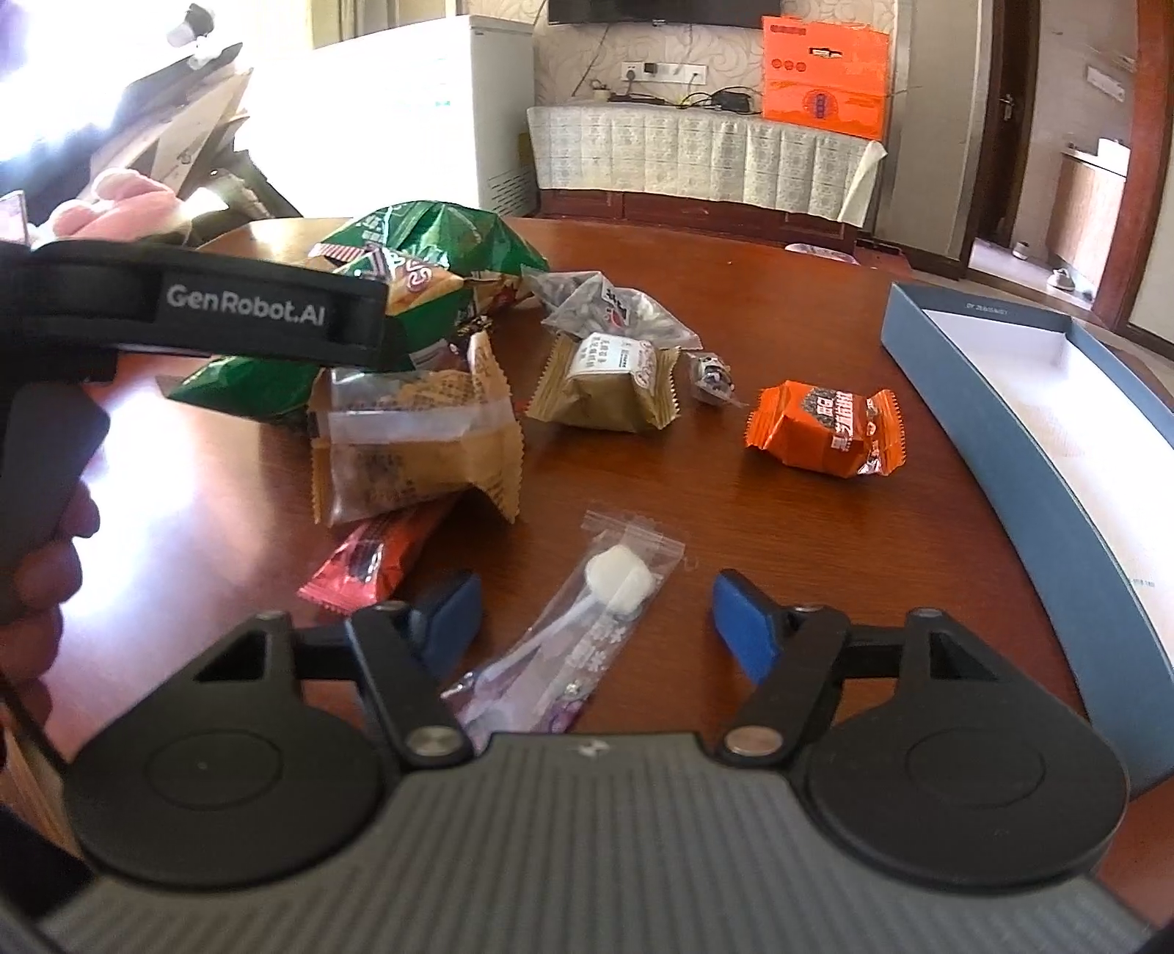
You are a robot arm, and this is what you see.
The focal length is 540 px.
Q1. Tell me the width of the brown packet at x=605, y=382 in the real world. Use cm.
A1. 5.7 cm wide.

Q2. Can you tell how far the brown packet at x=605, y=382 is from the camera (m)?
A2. Close to 0.212 m.

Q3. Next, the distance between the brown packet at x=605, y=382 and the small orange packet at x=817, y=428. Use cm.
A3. Estimated: 8.4 cm.

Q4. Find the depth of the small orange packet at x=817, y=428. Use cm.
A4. Its depth is about 19.7 cm.

